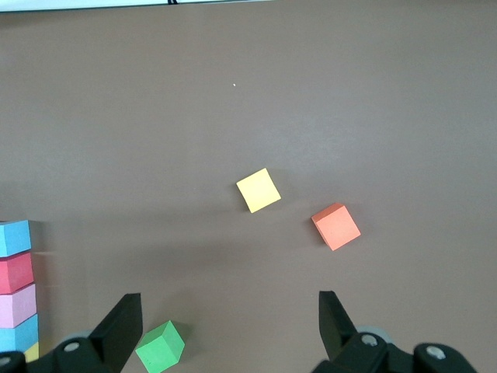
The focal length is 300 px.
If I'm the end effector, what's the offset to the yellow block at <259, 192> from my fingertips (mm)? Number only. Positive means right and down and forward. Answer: [31, -7, 382]
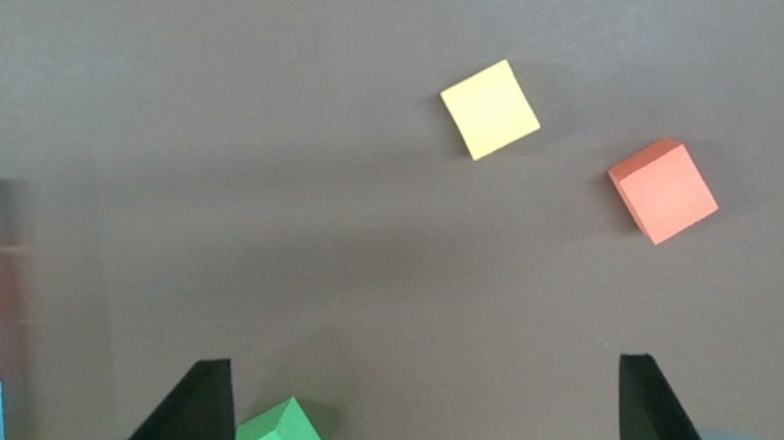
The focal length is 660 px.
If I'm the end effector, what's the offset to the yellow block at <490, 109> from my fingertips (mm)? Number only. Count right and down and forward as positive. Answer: [31, -34, 369]
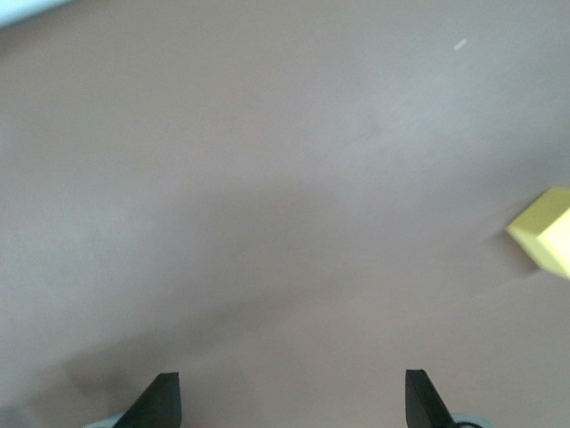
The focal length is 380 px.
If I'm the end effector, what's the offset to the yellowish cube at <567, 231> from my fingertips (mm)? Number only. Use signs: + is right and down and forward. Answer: [242, -44, 190]
